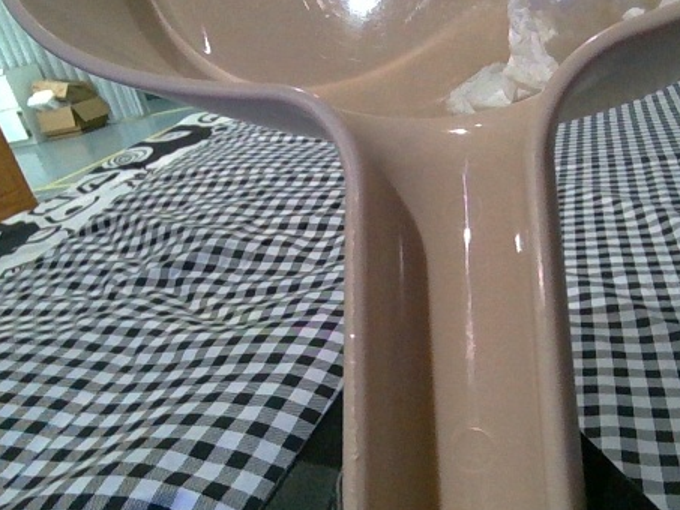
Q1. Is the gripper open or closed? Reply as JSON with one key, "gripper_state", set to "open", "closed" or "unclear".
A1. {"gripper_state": "unclear"}

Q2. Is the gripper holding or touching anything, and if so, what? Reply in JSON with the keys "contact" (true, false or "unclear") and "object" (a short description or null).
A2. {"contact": "unclear", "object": null}

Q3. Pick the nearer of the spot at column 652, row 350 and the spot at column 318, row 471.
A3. The spot at column 318, row 471

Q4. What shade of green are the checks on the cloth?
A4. They aren't green; they're black and white.

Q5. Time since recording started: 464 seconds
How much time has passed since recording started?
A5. 464 seconds have passed since recording started.

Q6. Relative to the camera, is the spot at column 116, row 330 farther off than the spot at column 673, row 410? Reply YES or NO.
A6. YES

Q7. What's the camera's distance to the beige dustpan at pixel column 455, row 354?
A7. 0.086 meters

